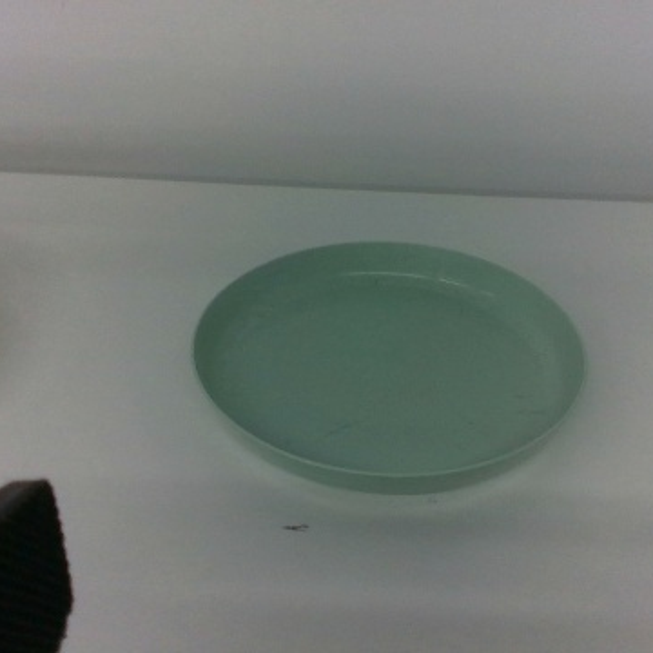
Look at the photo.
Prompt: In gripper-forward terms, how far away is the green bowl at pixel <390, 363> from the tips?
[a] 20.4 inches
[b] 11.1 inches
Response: b

